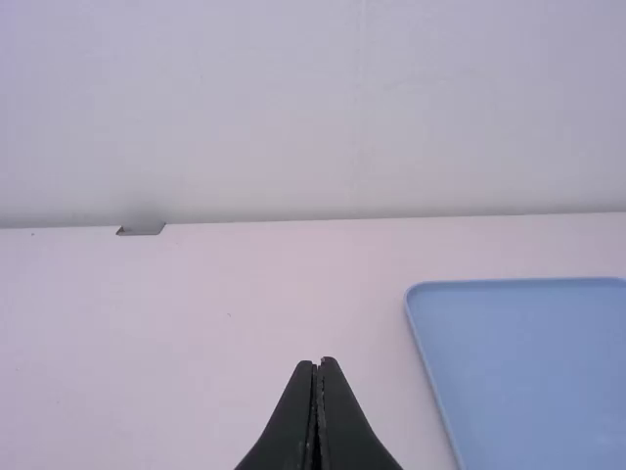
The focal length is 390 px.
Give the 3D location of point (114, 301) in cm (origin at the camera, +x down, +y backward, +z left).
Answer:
(6.9, -42.6, 22.3)

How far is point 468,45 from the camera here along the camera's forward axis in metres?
0.486

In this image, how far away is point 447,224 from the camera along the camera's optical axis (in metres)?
0.568

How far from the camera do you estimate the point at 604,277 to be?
0.442 meters

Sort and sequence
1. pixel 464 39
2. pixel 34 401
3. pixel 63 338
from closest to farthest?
1. pixel 34 401
2. pixel 63 338
3. pixel 464 39

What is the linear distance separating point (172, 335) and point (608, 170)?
64.9 centimetres

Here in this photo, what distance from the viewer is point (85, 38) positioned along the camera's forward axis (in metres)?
0.474

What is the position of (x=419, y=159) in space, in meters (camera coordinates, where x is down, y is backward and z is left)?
(-0.118, -0.561, -0.153)

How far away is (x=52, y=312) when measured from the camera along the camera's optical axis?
16.12 inches

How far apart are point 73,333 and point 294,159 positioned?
1.142 feet

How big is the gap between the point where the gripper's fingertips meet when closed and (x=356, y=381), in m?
0.254

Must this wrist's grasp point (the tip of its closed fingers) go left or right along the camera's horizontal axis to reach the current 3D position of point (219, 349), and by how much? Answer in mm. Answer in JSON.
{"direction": "left", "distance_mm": 91}

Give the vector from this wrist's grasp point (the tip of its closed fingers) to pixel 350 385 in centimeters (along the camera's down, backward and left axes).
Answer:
(9.0, -23.3, -3.0)

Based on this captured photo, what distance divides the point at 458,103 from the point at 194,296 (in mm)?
426

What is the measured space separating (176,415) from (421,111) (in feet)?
1.526

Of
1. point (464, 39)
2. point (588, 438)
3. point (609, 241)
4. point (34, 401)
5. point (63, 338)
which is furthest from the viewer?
point (609, 241)

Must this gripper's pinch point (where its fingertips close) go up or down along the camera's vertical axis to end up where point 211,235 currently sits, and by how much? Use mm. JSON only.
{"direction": "up", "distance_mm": 41}

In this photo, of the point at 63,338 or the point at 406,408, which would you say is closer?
the point at 406,408

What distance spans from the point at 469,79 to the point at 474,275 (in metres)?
0.260

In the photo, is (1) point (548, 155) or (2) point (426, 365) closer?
(2) point (426, 365)

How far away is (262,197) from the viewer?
0.586m

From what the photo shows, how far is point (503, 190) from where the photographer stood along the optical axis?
58.8 cm

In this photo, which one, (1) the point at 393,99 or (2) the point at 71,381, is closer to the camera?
(2) the point at 71,381

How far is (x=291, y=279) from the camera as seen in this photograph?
456 mm

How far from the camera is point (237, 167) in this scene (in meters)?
0.563

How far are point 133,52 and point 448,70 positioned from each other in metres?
0.407

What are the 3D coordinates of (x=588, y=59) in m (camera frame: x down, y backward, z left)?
(-0.236, -0.497, -0.359)
